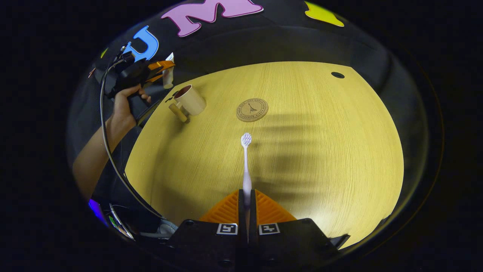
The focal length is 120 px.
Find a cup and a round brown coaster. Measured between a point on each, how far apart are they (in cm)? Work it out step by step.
Cup: at (191, 103), depth: about 34.5 cm
Round brown coaster: at (252, 110), depth: about 31.5 cm
Difference in the image plane: about 19.0 cm
Depth difference = 34.5 - 31.5 = 3.0 cm
Straight-line distance = sqrt(difference in the image plane^2 + depth difference^2) = sqrt(19.0^2 + 3.0^2) = 19.2 cm
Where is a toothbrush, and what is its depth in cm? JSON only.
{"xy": [247, 137], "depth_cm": 21.9}
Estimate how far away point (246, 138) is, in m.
0.217
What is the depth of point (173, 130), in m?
0.394
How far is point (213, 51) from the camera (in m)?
0.397
